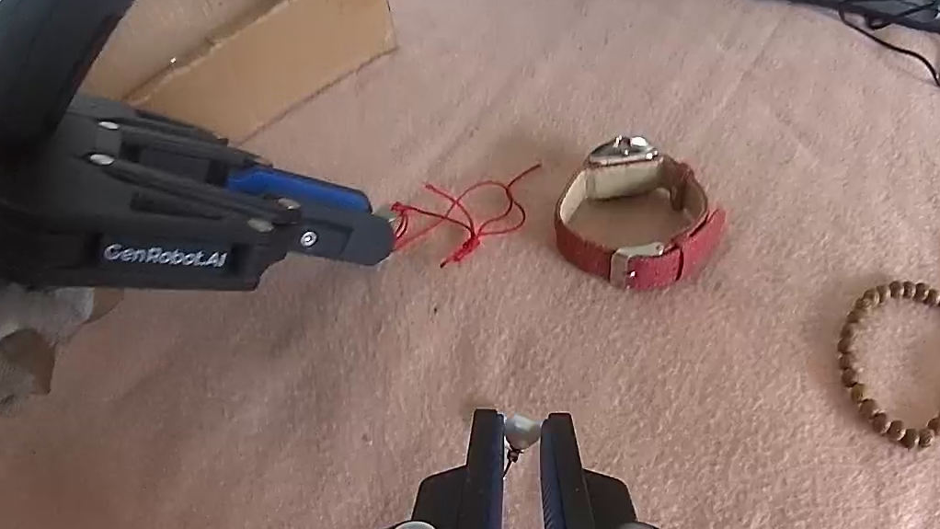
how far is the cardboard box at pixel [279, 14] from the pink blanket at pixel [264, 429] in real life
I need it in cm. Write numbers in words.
twenty centimetres
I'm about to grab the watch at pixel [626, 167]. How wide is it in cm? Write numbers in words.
six centimetres
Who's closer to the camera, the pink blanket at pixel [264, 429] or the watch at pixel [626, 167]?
the pink blanket
